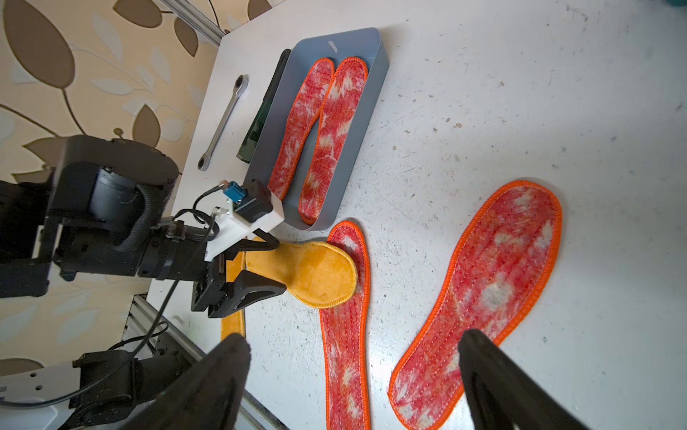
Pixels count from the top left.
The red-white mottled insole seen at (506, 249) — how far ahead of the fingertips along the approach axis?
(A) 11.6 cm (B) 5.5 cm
A
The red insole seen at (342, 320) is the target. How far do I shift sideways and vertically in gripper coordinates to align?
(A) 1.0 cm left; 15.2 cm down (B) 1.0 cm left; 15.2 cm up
A
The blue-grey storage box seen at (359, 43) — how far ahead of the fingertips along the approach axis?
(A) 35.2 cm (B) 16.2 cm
A
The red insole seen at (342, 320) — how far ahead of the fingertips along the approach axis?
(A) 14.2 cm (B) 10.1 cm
A
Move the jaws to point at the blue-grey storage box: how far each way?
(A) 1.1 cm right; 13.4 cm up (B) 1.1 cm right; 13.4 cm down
A
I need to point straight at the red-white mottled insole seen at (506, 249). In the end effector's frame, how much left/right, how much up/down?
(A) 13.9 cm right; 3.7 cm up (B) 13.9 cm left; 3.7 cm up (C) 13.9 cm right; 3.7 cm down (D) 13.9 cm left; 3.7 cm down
C
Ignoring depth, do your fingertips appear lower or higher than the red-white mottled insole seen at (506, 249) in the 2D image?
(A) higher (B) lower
B
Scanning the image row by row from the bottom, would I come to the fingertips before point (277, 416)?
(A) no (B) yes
A
